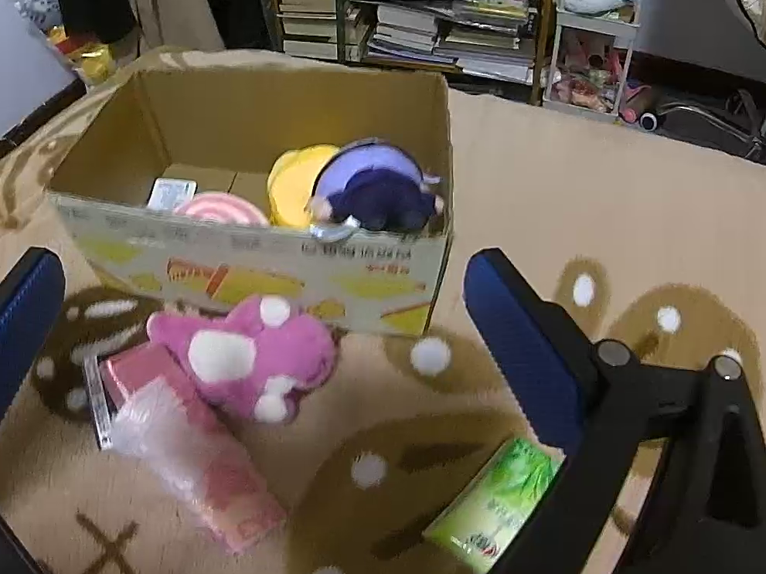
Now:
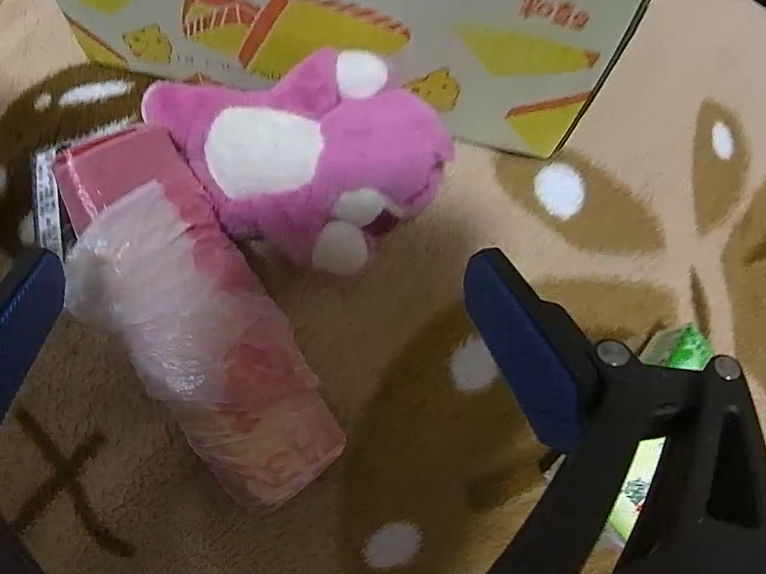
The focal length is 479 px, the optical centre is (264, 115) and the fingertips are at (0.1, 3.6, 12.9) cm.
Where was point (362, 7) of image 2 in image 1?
[273, 271]
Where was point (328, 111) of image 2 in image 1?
[257, 333]
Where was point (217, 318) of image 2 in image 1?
[201, 449]
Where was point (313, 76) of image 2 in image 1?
[247, 314]
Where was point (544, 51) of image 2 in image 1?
[389, 285]
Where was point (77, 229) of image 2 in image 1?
[118, 405]
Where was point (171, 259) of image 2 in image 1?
[173, 419]
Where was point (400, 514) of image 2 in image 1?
[329, 562]
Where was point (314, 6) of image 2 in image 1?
[245, 271]
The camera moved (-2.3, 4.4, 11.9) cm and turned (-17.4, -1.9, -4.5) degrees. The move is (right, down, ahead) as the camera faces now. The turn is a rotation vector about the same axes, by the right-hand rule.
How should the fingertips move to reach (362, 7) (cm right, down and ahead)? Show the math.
In image 1: (273, 271)
Lens distortion: too large to triangulate
Depth ~ 15.7 cm
Right of the camera ~ 3.3 cm
Down from the camera ~ -3.7 cm
From the fingertips = (right, down, depth) - fingertips = (3.3, -3.7, 15.7) - (0.1, 3.6, 12.9) = (3.2, -7.3, 2.8) cm
If I closed now, would that point be between the fingertips? no
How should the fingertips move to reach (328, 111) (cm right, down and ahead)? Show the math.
In image 1: (257, 333)
Lens distortion: large, but it has little effect on this depth
Corrected for the turn = (257, 333) rotated by (17.4, 1.9, 4.5) degrees = (263, 174)
Shift in x = 263 - 328 = -65 px
Pixels from centre = 263 - 264 = -1 px
Depth = (focal length * move right - pixels from centre * move ahead) / shift = (479 * (-2.3) - (-1) * 11.9) / (-65) = (-1101.7 - (-11.9)) / (-65) = -1089.8 / (-65) = 16.8 cm
Right of the camera = (x - centre x) * depth / focal length = (328 - 264) * 16.8 / 479 = 2.2 cm
Down from the camera = (y - centre y) * depth / focal length = (111 - 115) * 16.8 / 479 = -0.1 cm
From the fingertips = (right, down, depth) - fingertips = (2.2, -0.1, 16.8) - (0.1, 3.6, 12.9) = (2.1, -3.7, 3.9) cm
If I closed now, would that point be between the fingertips? no
